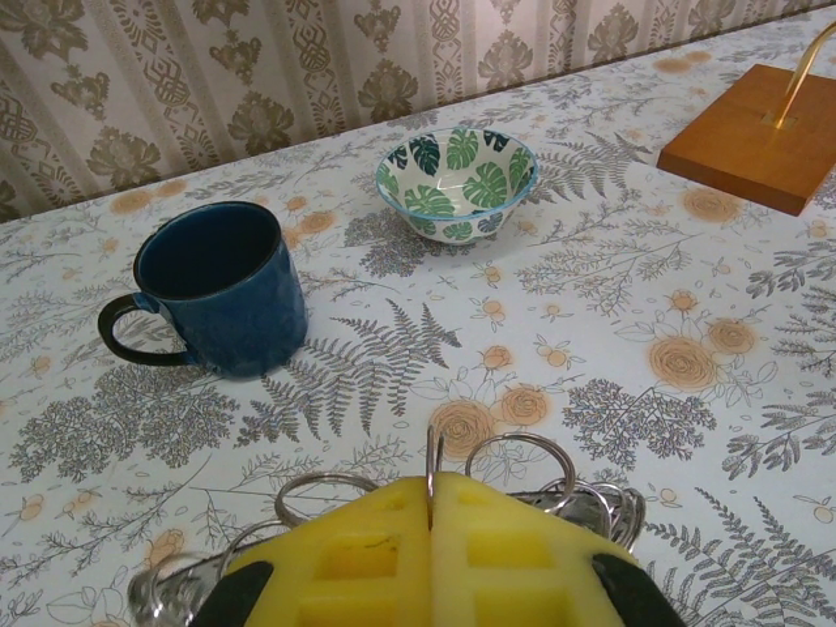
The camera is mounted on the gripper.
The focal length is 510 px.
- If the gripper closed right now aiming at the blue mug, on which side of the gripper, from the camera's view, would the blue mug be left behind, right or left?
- left
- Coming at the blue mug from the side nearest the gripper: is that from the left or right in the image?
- right
